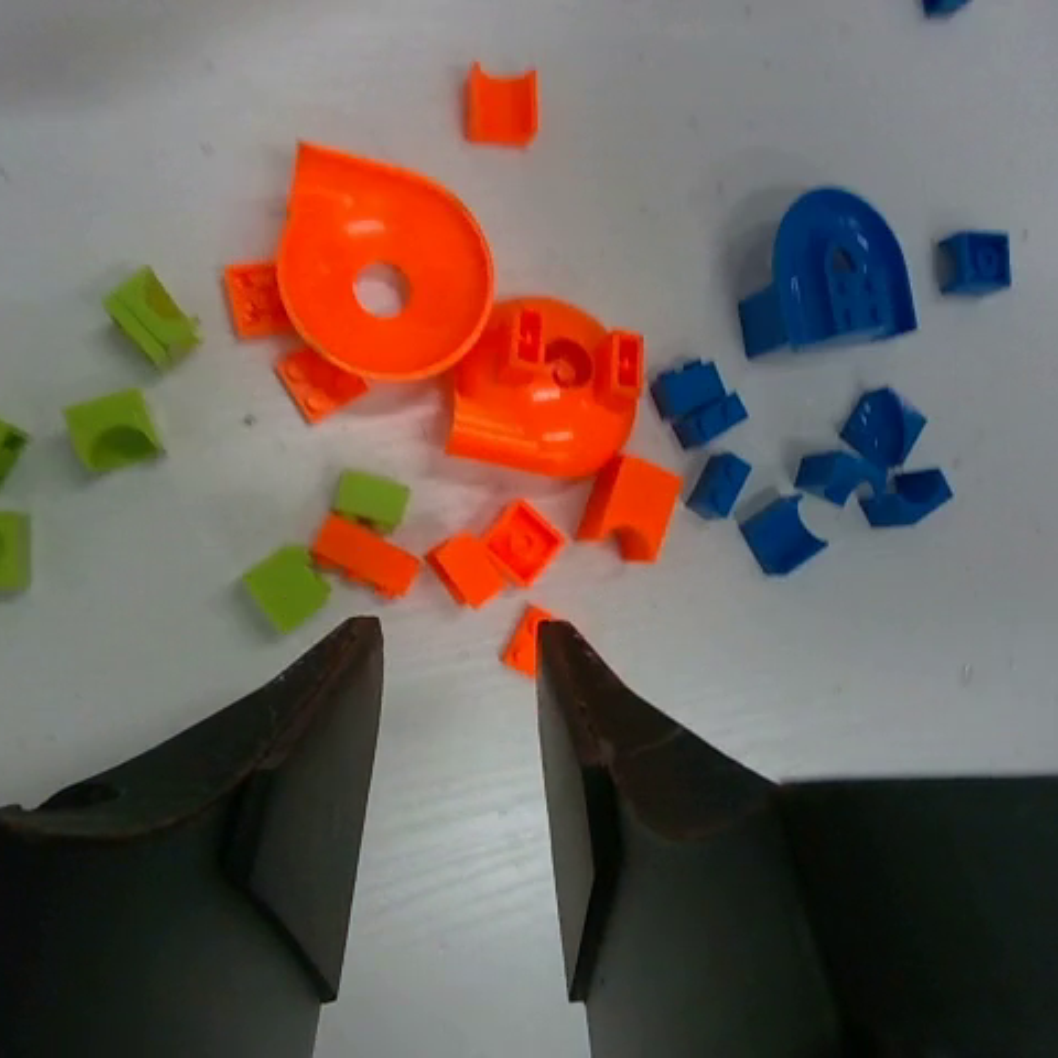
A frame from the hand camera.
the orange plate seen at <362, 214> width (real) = 4.7 cm.
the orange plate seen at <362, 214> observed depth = 19.2 cm.
